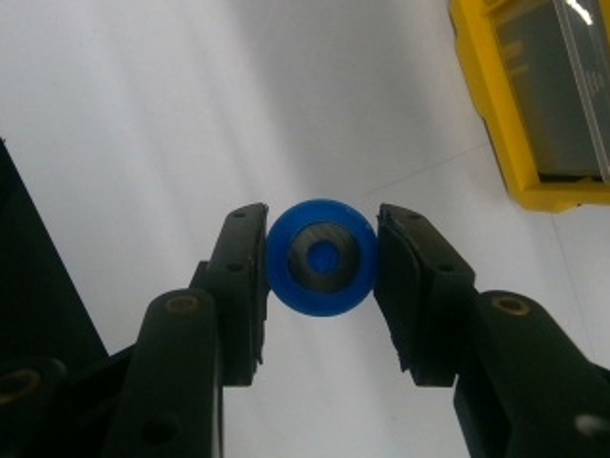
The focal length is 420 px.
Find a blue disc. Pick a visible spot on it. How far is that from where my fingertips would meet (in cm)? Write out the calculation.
Where the fingertips would meet: pixel (321, 253), depth ≈ 11.2 cm
Blue disc: pixel (315, 214), depth ≈ 8.9 cm
Ahead = object depth - fingertip depth = 8.9 - 11.2 = -2.3 cm
Right of the fingertips ≈ -0.3 cm
Down from the fingertips ≈ -1.0 cm
Total distance = sqrt(ahead^2 + right^2 + down^2) = sqrt((-2.3)^2 + (-0.3)^2 + (-1.0)^2) = 2.5 cm
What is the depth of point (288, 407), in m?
0.312
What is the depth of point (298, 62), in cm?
28.4
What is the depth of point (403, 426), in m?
0.325
